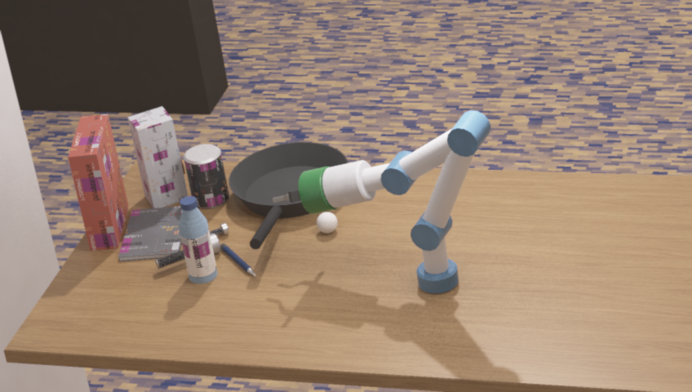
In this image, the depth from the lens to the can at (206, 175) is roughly 3.9 metres.
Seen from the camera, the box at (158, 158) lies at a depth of 3.9 metres.
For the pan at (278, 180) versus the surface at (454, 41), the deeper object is the surface at (454, 41).
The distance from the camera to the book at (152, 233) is 3.8 metres.
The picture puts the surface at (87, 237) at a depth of 3.8 metres.
